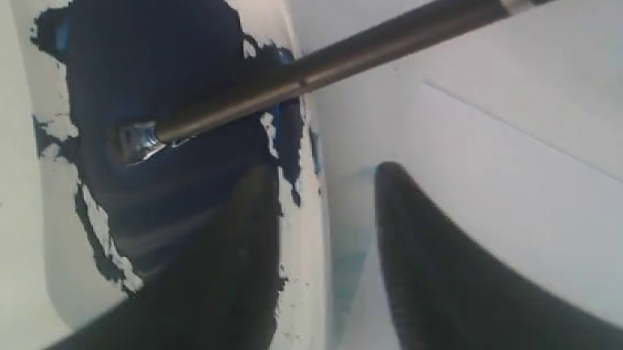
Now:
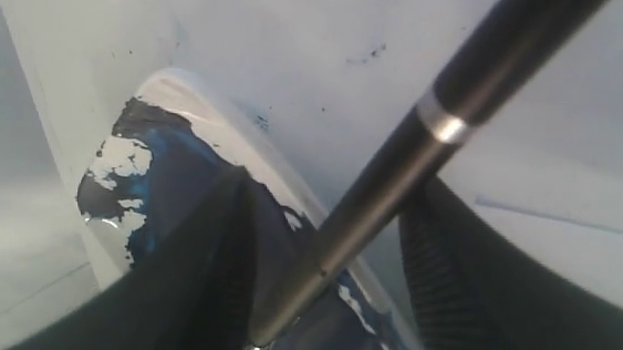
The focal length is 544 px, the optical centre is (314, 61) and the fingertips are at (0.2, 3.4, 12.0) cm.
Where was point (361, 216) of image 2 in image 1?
[369, 49]
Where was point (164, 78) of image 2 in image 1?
out of view
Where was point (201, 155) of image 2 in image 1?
out of view
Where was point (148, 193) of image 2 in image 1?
out of view
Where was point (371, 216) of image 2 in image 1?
[381, 50]
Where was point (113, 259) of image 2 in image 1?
[16, 24]
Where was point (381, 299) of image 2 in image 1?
[315, 124]
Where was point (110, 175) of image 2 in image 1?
out of view
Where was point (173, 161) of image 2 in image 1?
out of view
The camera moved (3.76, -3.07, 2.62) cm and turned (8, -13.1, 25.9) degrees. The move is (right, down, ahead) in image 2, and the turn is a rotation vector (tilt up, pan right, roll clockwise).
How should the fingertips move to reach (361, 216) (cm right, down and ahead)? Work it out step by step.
Match in image 1: (369, 49)
Lens distortion: small
With the camera's turn undone = (369, 49) rotated by (-8, 13.1, -25.9) degrees = (502, 71)
Shift in y = 71 - 216 = -145 px
Pixels from centre = 71 - 61 = 10 px
Depth = (focal length * move down - pixels from centre * move ahead) / shift = (544 * (-3.07) - 10 * 2.62) / (-145) = (-1670.08 - 26.2) / (-145) = -1696.28 / (-145) = 11.7 cm
Right of the camera = (x - centre x) * depth / focal length = (361 - 314) * 11.7 / 544 = 1.0 cm
Down from the camera = (y - centre y) * depth / focal length = (216 - 61) * 11.7 / 544 = 3.3 cm
From the fingertips = (right, down, depth) - fingertips = (1.0, 3.3, 11.7) - (0.2, 3.4, 12.0) = (0.8, -0.1, -0.3) cm
Between the fingers? yes
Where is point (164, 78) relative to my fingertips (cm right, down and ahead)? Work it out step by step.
Match in image 1: out of view, so can't triangulate
Depth ~ 18.4 cm
Right of the camera = (x - centre x) * depth / focal length = (164 - 314) * 18.4 / 544 = -5.1 cm
Down from the camera = (y - centre y) * depth / focal length = (78 - 61) * 18.4 / 544 = 0.6 cm
From the fingertips = (right, down, depth) - fingertips = (-5.1, 0.6, 18.4) - (0.2, 3.4, 12.0) = (-5.3, -2.8, 6.4) cm
Between the fingers? no
